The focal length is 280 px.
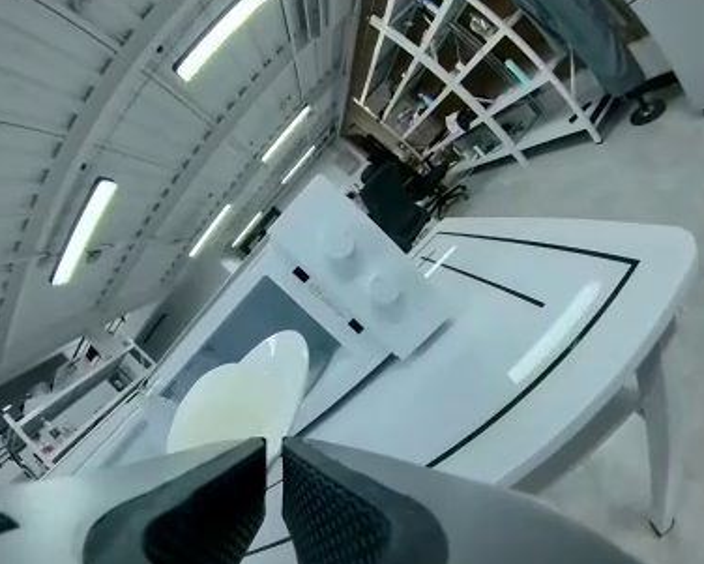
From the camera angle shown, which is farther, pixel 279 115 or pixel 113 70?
pixel 279 115

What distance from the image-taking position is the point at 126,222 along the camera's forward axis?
2771 millimetres

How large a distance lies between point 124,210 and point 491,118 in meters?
4.042

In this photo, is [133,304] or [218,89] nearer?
[218,89]

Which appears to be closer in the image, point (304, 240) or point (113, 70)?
point (304, 240)

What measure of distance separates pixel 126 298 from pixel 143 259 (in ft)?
2.263

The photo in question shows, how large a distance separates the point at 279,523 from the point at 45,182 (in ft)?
8.872

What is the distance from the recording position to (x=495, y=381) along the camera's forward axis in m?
0.262

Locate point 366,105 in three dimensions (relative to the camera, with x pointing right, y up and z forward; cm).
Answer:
(33.2, 270.0, 413.1)

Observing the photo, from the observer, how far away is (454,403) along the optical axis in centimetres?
27.8

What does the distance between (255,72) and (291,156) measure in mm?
1465

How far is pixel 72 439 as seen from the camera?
1.532m

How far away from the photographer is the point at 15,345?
70.26 inches

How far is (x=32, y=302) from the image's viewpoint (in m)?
1.796

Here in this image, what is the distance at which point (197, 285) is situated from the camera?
3.914 metres

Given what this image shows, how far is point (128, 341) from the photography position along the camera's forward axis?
3.074 metres

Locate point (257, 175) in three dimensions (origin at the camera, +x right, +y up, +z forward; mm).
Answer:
(-1433, 1738, 4214)
